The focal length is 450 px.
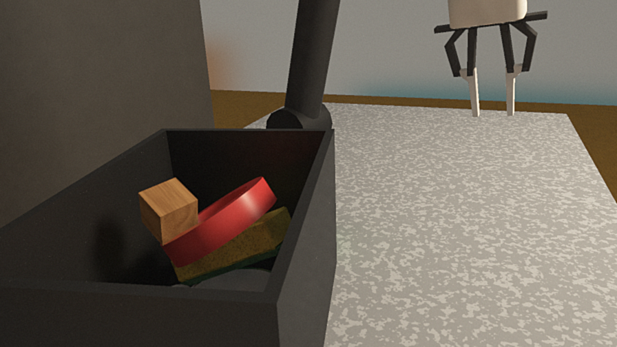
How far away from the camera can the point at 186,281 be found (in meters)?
0.445

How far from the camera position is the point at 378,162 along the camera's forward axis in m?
0.868

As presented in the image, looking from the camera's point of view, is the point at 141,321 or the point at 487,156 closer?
the point at 141,321

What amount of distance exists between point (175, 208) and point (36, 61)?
774 millimetres

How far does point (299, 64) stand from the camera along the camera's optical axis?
62.3 cm

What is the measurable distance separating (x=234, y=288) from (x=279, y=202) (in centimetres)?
11.1

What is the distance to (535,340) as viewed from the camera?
41.4cm

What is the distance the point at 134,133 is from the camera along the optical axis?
1.216 m

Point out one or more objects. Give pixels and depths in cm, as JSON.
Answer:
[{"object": "block", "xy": [168, 210], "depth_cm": 36.4}, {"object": "sponge", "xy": [240, 249], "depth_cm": 42.7}]

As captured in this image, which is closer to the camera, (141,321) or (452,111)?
(141,321)

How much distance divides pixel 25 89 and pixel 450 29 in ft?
2.786

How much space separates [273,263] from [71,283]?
0.328m

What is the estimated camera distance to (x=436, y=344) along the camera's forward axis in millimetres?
414

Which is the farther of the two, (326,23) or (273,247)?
(326,23)

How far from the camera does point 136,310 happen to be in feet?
0.739

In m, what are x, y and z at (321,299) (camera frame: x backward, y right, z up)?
(-0.396, 0.012, -0.112)

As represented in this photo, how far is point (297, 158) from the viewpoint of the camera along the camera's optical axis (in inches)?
19.54

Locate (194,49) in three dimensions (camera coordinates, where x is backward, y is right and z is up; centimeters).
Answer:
(-142.5, -36.4, 39.5)
